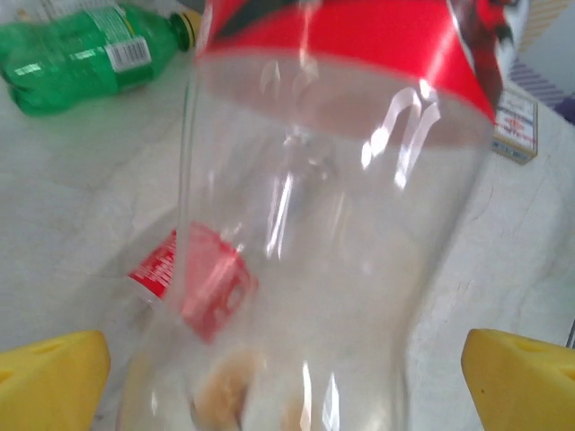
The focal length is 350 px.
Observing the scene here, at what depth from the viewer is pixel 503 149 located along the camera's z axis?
373mm

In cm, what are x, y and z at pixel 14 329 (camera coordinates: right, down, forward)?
(-16.1, 6.8, 21.0)

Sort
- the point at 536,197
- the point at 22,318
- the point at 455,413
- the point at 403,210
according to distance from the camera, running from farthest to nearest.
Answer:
the point at 536,197, the point at 403,210, the point at 455,413, the point at 22,318

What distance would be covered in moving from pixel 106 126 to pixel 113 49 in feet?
0.197

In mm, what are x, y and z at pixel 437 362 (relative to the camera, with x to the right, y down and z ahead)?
(115, 108, 259)

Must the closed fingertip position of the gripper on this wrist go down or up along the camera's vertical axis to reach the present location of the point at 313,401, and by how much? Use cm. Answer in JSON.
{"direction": "down", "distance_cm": 8.6}

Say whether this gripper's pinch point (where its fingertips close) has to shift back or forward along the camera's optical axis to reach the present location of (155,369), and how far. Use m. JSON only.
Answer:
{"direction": "forward", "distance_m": 0.124}

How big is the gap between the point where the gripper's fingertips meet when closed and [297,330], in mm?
160

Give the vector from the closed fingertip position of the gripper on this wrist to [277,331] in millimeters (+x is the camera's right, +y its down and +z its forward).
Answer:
(-4, 44, 150)

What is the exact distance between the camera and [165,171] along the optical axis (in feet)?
0.916

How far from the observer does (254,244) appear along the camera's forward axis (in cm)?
26.8

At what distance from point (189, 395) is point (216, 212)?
0.421ft

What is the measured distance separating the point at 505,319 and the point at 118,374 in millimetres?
294

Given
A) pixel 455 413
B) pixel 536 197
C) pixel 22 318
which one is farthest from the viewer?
pixel 536 197

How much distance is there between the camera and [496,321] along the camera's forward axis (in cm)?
28.6

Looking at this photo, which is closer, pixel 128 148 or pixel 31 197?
pixel 31 197

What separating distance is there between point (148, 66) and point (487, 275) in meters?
0.333

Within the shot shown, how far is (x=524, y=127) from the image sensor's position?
0.379 meters

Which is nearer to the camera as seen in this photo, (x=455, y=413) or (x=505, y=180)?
(x=455, y=413)

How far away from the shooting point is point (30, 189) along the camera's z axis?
0.249 meters

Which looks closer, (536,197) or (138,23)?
(138,23)

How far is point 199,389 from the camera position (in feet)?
0.706

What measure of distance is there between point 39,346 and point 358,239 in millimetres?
238

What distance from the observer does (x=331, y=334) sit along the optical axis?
0.251 metres

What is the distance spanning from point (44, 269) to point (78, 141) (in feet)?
0.342

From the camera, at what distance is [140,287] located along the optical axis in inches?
7.79

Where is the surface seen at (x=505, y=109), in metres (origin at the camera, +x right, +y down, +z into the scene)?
(0.246, -0.118, 0.386)
